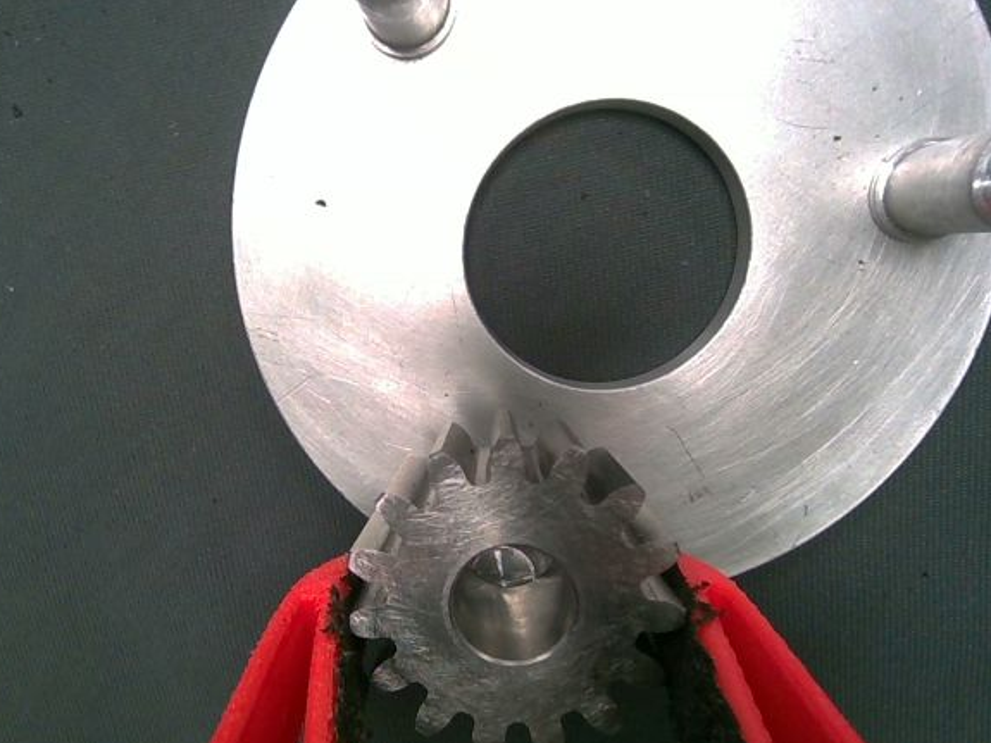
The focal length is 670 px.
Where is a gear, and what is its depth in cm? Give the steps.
Pixel: (509, 600)
Opposite edges: (400, 469), (608, 693)
Size in the image = √((608 - 400)² + (693 - 469)²) = 306 px
True size ≈ 3.8 cm
Distance = focal length · true size / size in the image = 670 · 3.8 / 306 = 8.3 cm
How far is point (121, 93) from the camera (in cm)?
12.2
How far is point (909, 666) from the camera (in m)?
0.134
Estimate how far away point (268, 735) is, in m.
0.072
